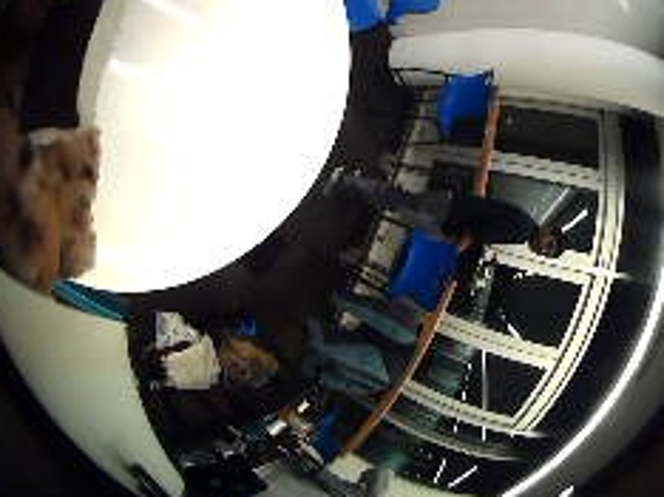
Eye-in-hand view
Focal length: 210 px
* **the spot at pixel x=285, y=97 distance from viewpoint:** 0.44 metres
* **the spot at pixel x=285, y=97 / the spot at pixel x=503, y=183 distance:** 2.74 metres
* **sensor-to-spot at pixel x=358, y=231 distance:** 2.36 metres
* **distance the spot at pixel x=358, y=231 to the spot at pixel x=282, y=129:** 1.94 metres
